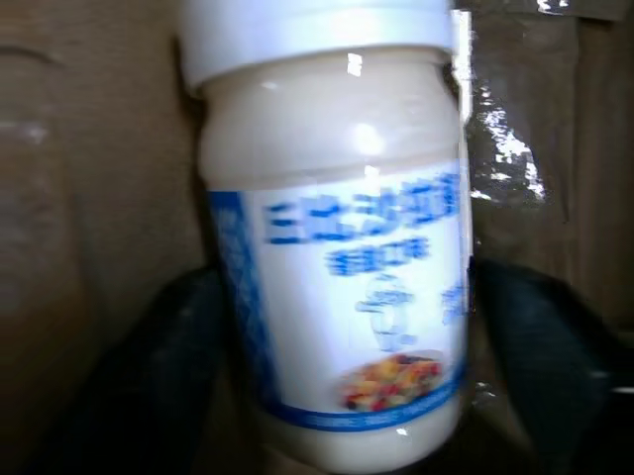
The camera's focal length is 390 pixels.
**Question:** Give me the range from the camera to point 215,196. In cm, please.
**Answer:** 8.2 cm.

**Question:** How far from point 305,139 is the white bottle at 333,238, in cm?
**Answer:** 1.8 cm.

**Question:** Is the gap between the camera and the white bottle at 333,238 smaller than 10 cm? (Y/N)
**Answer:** Y.

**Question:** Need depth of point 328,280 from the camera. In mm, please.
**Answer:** 72 mm.

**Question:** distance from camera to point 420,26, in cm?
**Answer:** 6.6 cm.

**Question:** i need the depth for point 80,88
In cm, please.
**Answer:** 7.9 cm.

